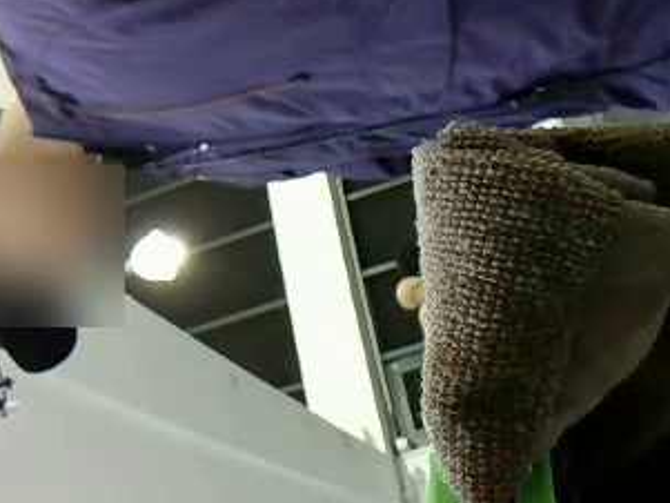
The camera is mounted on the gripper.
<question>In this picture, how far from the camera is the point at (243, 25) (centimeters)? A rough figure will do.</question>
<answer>66 centimeters</answer>
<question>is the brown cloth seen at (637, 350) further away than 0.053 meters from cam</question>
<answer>Yes</answer>
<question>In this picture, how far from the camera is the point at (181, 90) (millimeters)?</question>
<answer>704 millimeters</answer>
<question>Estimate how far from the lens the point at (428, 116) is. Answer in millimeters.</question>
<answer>715 millimeters</answer>
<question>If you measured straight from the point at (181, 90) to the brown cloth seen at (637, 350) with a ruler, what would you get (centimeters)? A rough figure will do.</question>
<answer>63 centimeters</answer>
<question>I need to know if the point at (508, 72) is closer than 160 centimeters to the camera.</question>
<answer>Yes</answer>
